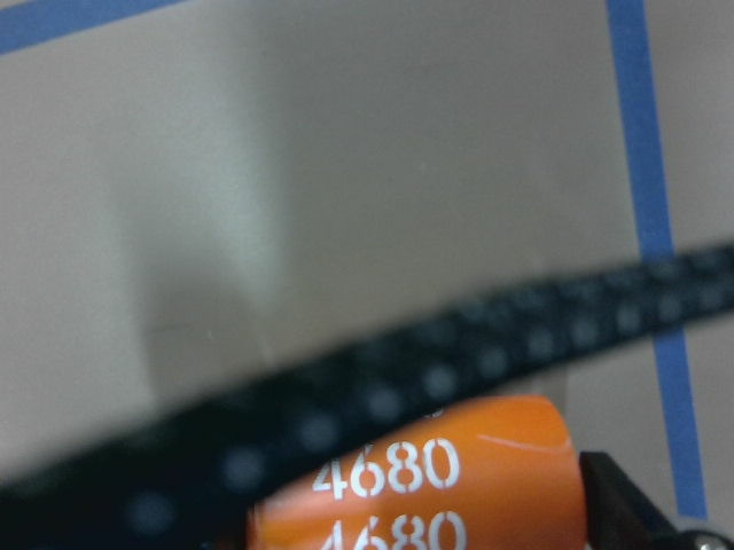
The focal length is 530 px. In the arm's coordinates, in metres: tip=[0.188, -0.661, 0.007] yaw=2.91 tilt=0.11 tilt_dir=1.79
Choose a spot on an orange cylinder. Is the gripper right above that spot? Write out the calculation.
Orange cylinder: at (483, 476)
Going straight down, the gripper lands at: (411, 467)
Gap right in the picture ≈ 0.014 m
Gap up in the picture ≈ 0.015 m
Picture right, in the arm's axes = (cos(yaw), sin(yaw)) = (cos(2.91), sin(2.91)) = (-0.973, 0.230)
Picture up, in the arm's axes = (-sin(yaw), cos(yaw)) = (-0.230, -0.973)
Move = gap right × picture right + gap up × picture up = 0.014 × (-0.973, 0.230) + 0.015 × (-0.230, -0.973) = (-0.017, -0.011) m
New position = tip + move = (0.188, -0.661) + (-0.017, -0.011) = (0.171, -0.672) m
Length of the move = √((-0.017)² + (-0.011)²) = 0.02025 m
Lined up (within 0.02 m)? 0.02025 ≥ 0.02, so no
